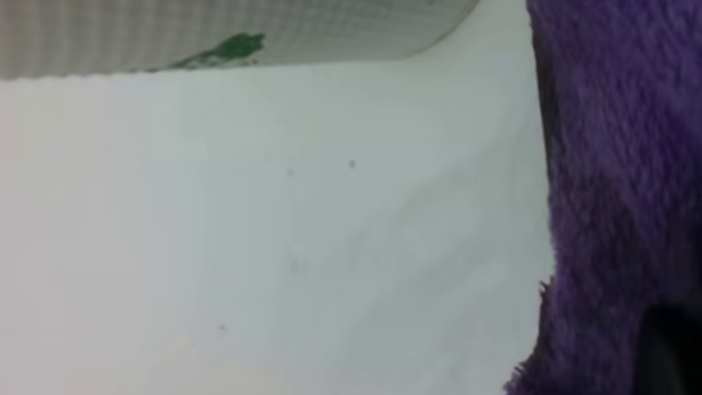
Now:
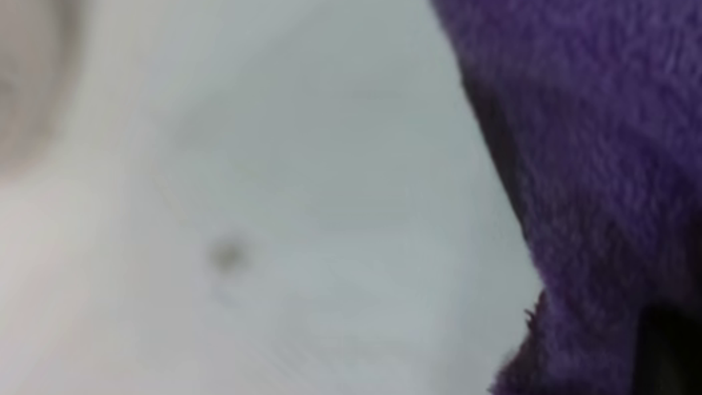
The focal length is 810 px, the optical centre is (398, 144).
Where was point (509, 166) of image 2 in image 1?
moved
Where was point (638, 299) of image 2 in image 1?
moved
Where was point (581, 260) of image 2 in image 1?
moved
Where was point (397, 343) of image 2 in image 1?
out of view
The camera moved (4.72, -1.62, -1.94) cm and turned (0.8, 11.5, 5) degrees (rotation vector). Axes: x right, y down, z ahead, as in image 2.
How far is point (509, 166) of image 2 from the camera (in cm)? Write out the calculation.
Same point in image 1: it moved, so can't triangulate
Estimated depth ≈ 12.5 cm
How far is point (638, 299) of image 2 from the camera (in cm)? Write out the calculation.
Same point in image 1: it moved, so can't triangulate
Estimated depth ≈ 11.5 cm
